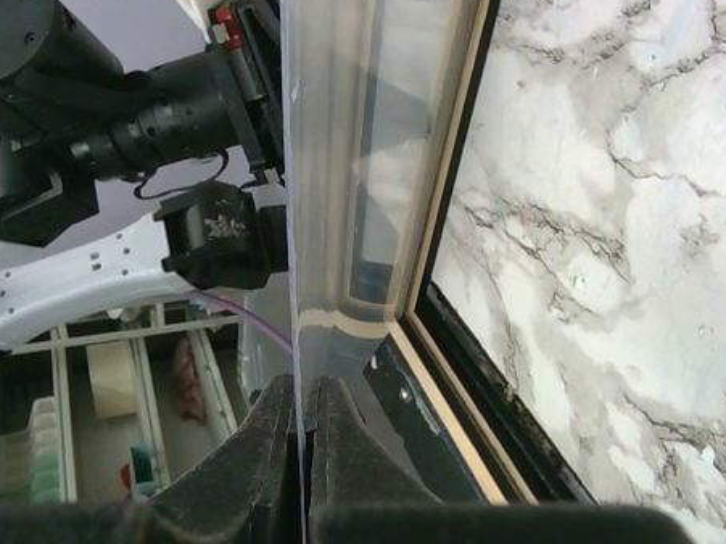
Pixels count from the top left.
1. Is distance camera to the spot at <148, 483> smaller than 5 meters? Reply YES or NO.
YES
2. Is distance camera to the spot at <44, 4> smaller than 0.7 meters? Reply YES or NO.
YES
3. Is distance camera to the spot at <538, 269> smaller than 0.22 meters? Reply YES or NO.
NO
